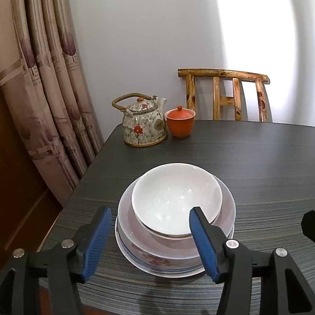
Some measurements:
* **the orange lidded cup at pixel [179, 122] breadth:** 8.0 cm
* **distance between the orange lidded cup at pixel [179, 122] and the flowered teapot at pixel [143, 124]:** 10.1 cm
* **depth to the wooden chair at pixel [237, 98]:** 62.9 cm
